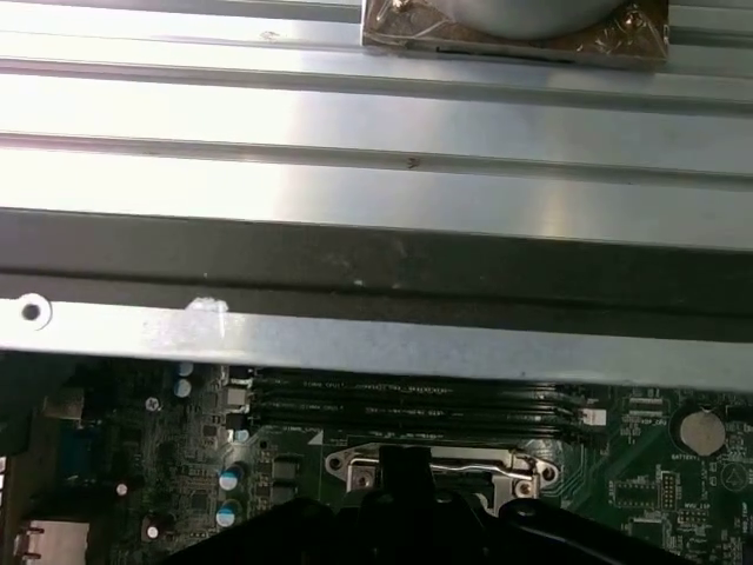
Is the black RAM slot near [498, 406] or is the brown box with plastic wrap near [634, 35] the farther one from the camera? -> The brown box with plastic wrap.
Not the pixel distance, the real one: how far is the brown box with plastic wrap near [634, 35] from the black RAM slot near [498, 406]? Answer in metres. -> 0.202 m.
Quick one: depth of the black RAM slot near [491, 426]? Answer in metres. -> 0.205 m.
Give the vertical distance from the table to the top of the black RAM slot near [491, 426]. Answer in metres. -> 0.030 m.
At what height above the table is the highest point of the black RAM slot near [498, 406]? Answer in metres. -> 0.029 m.
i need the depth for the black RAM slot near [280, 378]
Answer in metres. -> 0.204 m.
